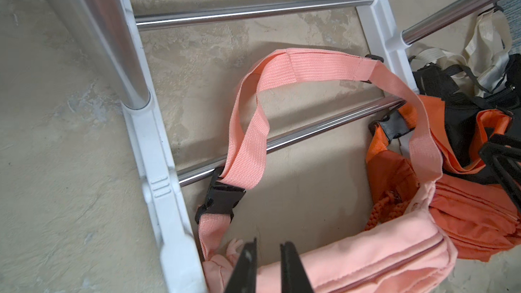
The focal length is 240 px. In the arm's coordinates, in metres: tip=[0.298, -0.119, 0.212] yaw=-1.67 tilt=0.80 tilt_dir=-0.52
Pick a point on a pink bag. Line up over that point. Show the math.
Pink bag: pixel (372, 273)
Spot straight below the gripper: (208, 212)
Error right in the image: about 0.151 m
Error up in the image: about -0.054 m
Image right, in the arm's axes = (cos(yaw), sin(yaw)) = (cos(-1.67), sin(-1.67)) = (-0.099, -0.995)
Image up, in the arm's axes = (-sin(yaw), cos(yaw)) = (0.995, -0.099)
Move = error right * image right + error up * image up = 0.151 * (-0.099, -0.995) + (-0.054) * (0.995, -0.099) = (-0.069, -0.145) m
Goal = tip + move = (0.298, -0.119) + (-0.069, -0.145) = (0.229, -0.264) m
Distance to move = sqrt((-0.069)^2 + (-0.145)^2) = 0.161 m
Already lined up (within 0.02 m)? 0.161 >= 0.02, so no
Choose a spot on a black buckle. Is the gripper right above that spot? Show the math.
Black buckle: pixel (224, 195)
Spot straight below the gripper: (208, 212)
Error right in the image: about 0.014 m
Error up in the image: about 0.015 m
Image right, in the arm's axes = (cos(yaw), sin(yaw)) = (cos(-1.67), sin(-1.67)) = (-0.099, -0.995)
Image up, in the arm's axes = (-sin(yaw), cos(yaw)) = (0.995, -0.099)
Move = error right * image right + error up * image up = 0.014 * (-0.099, -0.995) + 0.015 * (0.995, -0.099) = (0.014, -0.015) m
Goal = tip + move = (0.298, -0.119) + (0.014, -0.015) = (0.312, -0.134) m
Distance to move = sqrt(0.014^2 + (-0.015)^2) = 0.021 m
Lined up (within 0.02 m)? 0.021 >= 0.02, so no
